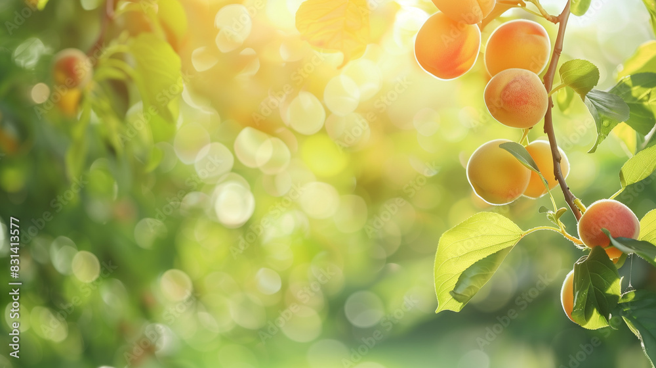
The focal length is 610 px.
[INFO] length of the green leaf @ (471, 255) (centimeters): 8.7
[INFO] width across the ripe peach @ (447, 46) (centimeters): 5.3
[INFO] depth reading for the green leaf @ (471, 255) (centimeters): 45.9
